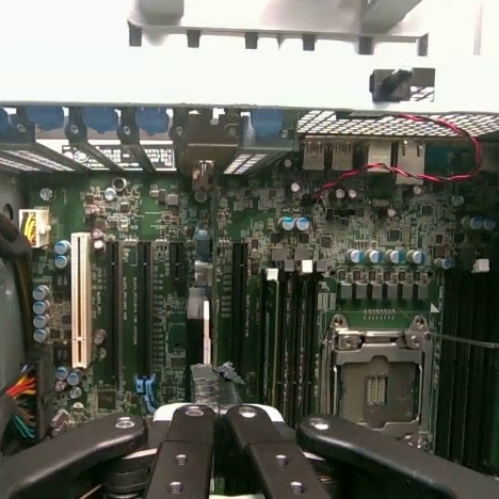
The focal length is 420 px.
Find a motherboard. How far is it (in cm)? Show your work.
Position in the image: (164, 274)
Endpoints: (36, 286), (479, 297)
Size in the image = √((479 - 36)² + (297 - 286)²) = 443 px
Actual size ≈ 29.4 cm
Depth = focal length × actual size / size in the image = 420 × 29.4 / 443 = 27.9 cm
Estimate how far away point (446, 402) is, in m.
0.285
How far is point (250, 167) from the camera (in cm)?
23.3
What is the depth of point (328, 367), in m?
0.280
